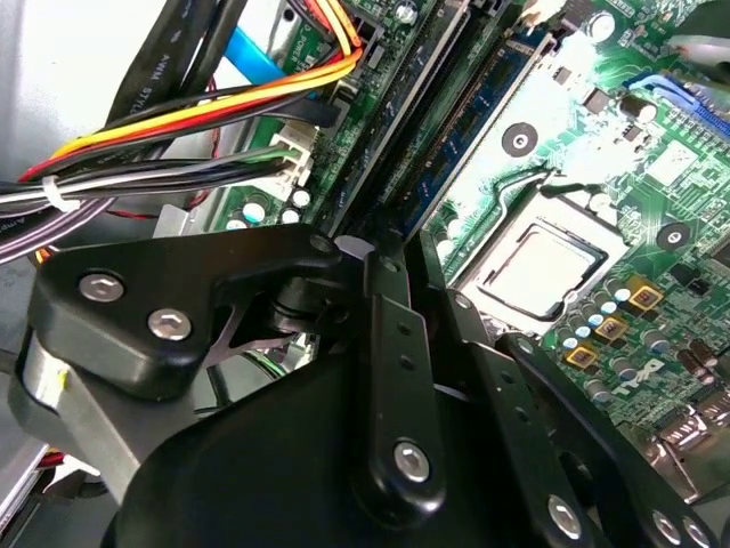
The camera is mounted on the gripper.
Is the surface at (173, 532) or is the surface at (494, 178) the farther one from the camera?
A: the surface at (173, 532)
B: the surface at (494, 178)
B
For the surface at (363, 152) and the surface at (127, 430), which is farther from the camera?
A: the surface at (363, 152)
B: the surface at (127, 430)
A
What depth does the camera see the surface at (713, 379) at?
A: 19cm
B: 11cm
A
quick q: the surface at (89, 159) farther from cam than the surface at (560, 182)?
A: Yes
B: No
B
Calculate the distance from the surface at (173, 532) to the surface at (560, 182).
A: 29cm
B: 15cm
B
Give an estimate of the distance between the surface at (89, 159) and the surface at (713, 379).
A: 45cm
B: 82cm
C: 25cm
C
